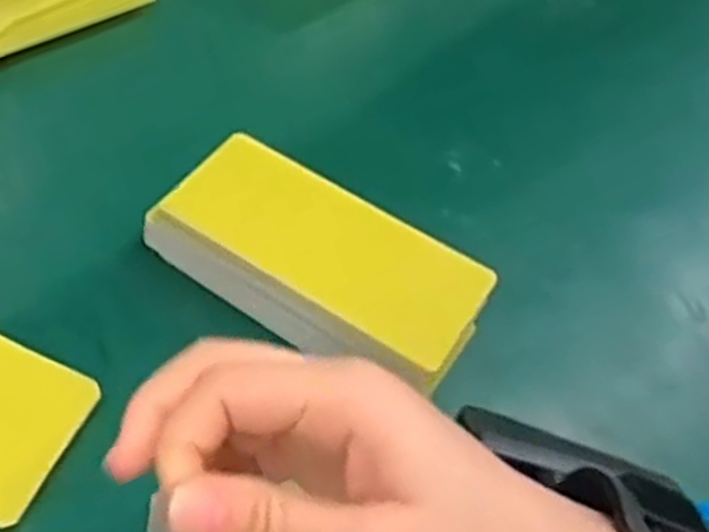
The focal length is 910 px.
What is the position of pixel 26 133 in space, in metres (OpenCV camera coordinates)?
(-0.180, -0.072, 0.467)

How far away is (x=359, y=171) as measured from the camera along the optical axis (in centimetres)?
52.3

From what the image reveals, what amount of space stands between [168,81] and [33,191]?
4.49 inches

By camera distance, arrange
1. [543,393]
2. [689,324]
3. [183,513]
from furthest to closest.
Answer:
[689,324] > [543,393] > [183,513]

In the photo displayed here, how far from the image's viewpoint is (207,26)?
55.9cm

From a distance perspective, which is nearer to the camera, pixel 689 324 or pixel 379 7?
pixel 689 324

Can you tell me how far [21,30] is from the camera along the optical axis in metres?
0.490

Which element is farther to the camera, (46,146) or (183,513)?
(46,146)

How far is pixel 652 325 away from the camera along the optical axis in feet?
1.592

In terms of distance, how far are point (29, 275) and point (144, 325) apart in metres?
0.062

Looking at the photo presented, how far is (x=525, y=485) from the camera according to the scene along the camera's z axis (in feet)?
0.850

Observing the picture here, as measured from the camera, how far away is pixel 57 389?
14.05 inches

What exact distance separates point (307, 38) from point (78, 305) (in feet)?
0.839

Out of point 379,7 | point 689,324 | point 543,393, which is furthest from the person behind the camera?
point 379,7

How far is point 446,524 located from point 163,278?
23.1 centimetres

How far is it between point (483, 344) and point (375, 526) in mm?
223

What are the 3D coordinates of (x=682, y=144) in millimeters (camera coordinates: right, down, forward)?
(193, -76, 598)

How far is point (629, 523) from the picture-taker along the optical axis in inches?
10.27

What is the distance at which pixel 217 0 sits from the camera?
57.4 cm

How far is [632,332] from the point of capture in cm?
48.0

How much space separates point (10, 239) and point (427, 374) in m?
0.209

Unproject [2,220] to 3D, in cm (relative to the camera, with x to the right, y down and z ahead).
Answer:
(-17.8, -2.2, 43.2)
